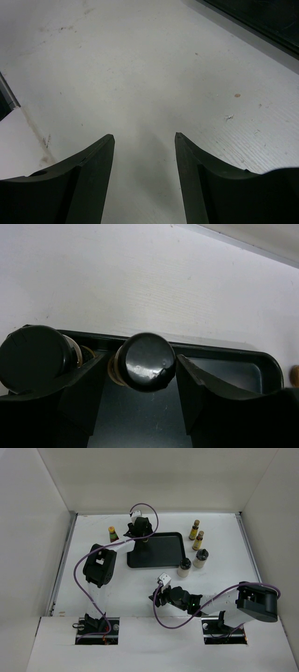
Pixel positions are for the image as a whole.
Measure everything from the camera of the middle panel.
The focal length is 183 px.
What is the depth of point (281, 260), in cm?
33.5
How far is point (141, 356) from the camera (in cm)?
11.9
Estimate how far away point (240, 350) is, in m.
0.249
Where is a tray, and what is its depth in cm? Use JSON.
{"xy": [253, 372], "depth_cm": 27.9}
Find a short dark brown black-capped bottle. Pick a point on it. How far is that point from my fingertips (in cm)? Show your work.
Where the fingertips would meet: at (140, 359), depth ≈ 14.9 cm
Short dark brown black-capped bottle: at (145, 362), depth ≈ 11.9 cm
Forward = object depth - fingertip depth = 11.9 - 14.9 = -3.0 cm
Right of the fingertips ≈ 0.4 cm
Down from the fingertips ≈ -0.1 cm
Straight-line distance = √(forward² + right² + down²) = √((-3.0)² + 0.4² + (-0.1)²) = 3.0 cm
